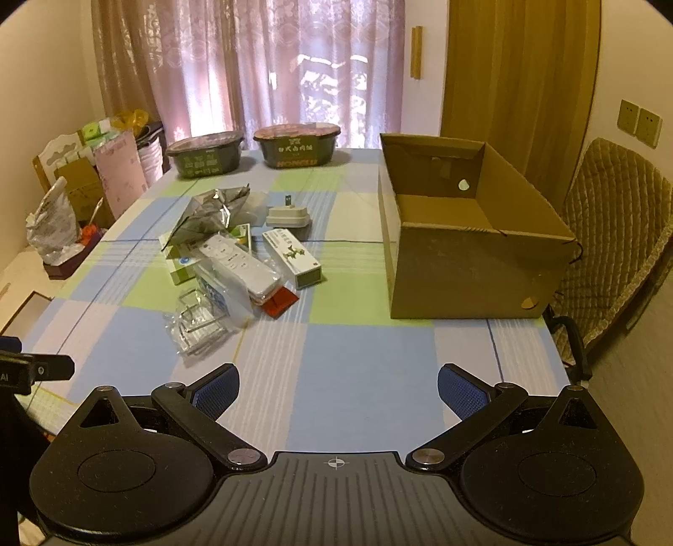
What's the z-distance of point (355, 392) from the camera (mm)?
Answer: It's roughly 303 millimetres from the lens.
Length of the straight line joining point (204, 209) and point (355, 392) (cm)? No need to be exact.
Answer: My estimate is 34 centimetres.
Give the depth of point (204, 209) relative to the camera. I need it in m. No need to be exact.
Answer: Around 0.44 metres.
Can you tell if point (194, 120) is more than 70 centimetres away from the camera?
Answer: Yes
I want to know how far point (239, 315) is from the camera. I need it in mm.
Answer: It's 381 millimetres away.
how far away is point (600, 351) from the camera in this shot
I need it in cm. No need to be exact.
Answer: Close to 67 centimetres.
